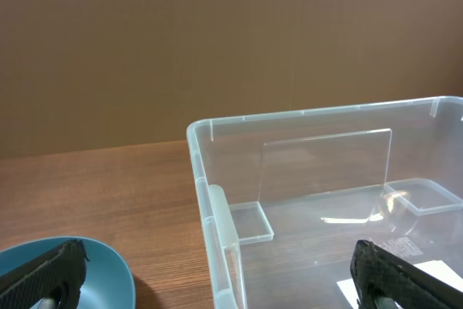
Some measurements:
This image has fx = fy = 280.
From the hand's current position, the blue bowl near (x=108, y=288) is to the left.
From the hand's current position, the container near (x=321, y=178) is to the right.
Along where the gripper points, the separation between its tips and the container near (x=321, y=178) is 28.1 cm.
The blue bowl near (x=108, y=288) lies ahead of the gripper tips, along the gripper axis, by 11.7 cm.
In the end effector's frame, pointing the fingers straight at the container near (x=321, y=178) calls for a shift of 14.7 cm right and 13.9 cm down.
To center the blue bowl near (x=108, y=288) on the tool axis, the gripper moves 11.1 cm left and 16.8 cm down.
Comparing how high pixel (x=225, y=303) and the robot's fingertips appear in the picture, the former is lower.
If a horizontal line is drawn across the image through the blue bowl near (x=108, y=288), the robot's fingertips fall above it.
